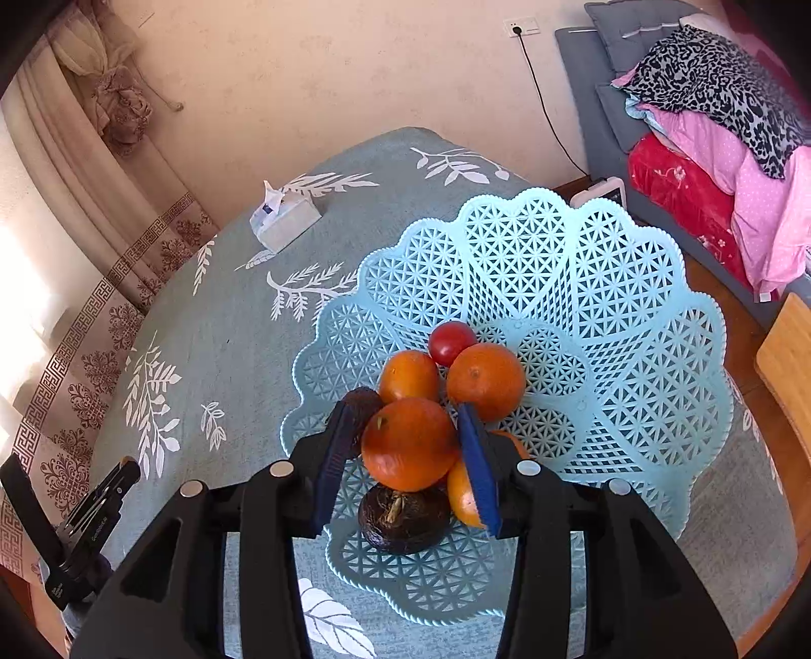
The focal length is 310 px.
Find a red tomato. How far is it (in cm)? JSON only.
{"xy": [450, 341], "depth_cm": 16.9}
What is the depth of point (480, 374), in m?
0.138
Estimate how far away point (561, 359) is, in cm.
15.5
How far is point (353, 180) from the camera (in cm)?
47.3
